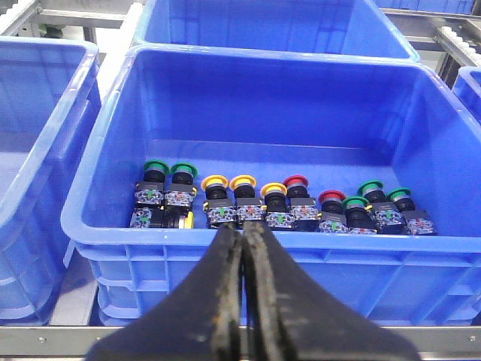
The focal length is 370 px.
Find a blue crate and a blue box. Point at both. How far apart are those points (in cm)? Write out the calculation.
Blue crate: at (49, 92), depth ≈ 53.6 cm
Blue box: at (467, 88), depth ≈ 51.6 cm
Gap across the image ≈ 59.0 cm
Depth gap = 53.6 - 51.6 = 2.0 cm
Total distance = √(gap across the image² + depth gap²) = √(59.0² + 2.0²) = 59.0 cm
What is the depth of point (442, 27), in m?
1.166
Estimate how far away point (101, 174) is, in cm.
34.6
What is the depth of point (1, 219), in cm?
28.8
